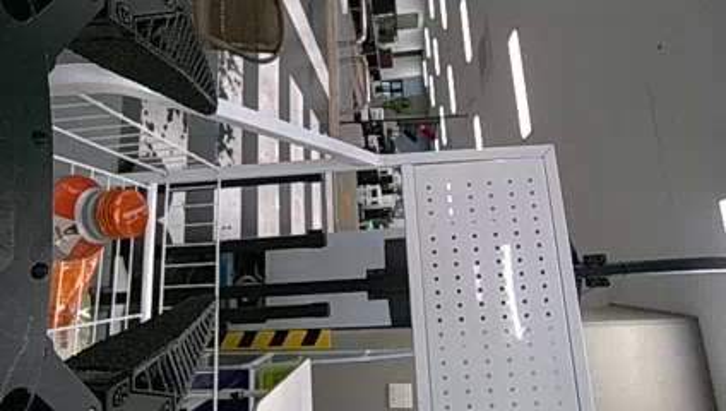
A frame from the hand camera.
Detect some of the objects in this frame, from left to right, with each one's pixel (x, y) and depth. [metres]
orange bottle: [86, 216]; 0.264 m
brown chair: [254, 31]; 1.732 m
black metal stand: [391, 283]; 1.356 m
white perforated metal panel: [495, 307]; 0.432 m

